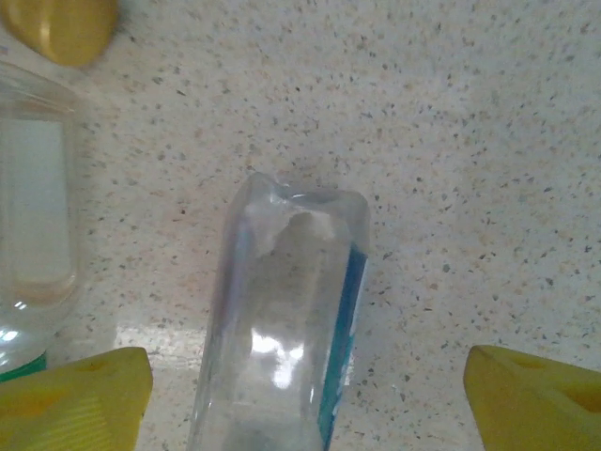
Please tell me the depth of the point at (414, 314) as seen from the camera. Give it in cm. 17.6 cm
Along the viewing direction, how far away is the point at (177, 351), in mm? 180 mm
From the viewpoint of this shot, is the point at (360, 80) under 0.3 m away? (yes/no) Yes
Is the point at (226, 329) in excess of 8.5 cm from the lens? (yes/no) Yes
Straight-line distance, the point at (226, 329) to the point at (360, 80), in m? 0.132 m
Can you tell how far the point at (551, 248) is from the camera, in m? 0.172 m
